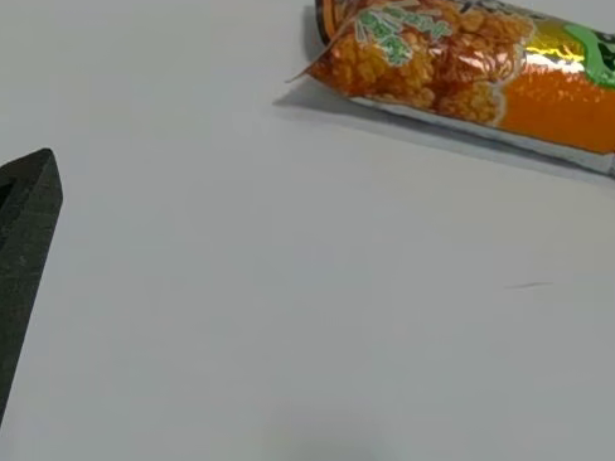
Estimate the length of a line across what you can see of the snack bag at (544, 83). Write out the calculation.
True size ≈ 5.9 cm
Opposite edges: (529, 148), (560, 19)
Apparent size = sqrt((560 - 529)^2 + (148 - 19)^2) = 133 px
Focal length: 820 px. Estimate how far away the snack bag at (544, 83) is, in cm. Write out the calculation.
Depth = focal length * true size / apparent size = 820 * 5.9 / 133 = 36.4 cm
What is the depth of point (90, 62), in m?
0.345
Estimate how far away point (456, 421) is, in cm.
23.9
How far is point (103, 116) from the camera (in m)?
0.319
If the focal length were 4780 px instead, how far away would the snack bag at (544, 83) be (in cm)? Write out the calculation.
Depth = focal length * true size / apparent size = 4780 * 5.9 / 133 = 212.0 cm
